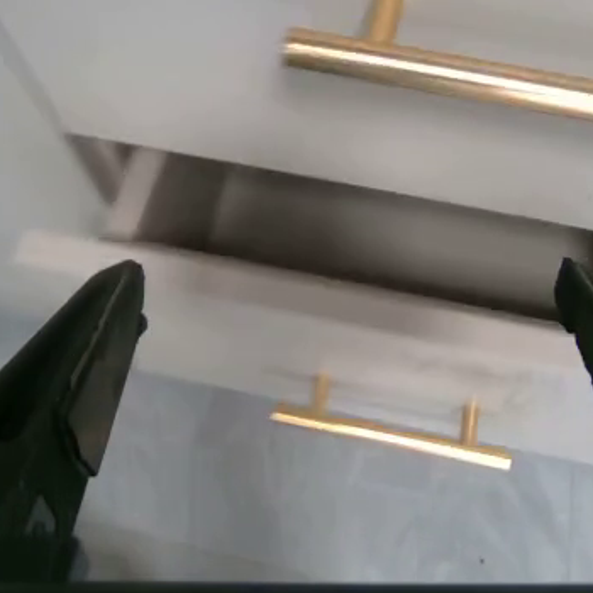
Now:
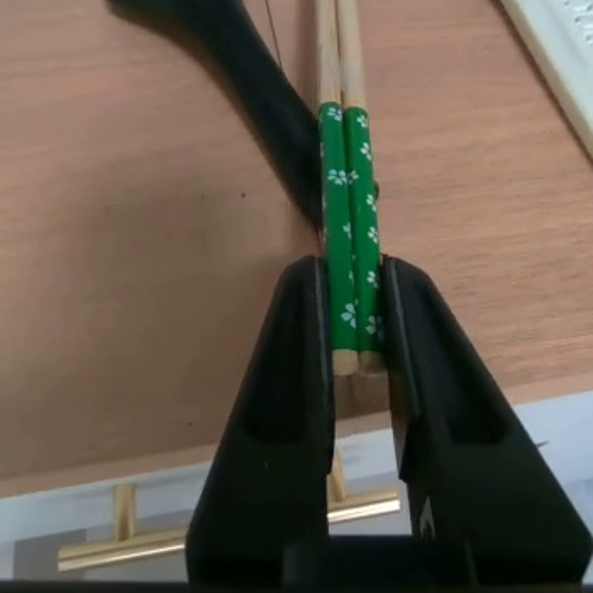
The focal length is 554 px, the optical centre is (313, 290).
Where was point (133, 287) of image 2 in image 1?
out of view
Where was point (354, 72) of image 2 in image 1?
out of view
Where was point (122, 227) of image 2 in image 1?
out of view
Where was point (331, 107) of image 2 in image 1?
out of view
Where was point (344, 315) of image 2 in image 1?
moved
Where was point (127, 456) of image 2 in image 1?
moved
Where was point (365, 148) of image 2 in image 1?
out of view
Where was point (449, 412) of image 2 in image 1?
on the gripper
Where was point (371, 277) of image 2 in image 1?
moved
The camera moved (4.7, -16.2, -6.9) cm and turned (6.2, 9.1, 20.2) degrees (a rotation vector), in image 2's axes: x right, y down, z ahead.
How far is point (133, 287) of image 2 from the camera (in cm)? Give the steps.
Same point in image 1: out of view, so can't triangulate
Estimated depth ≈ 16.1 cm
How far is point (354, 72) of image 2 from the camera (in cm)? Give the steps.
Same point in image 1: out of view, so can't triangulate
Estimated depth ≈ 15.6 cm
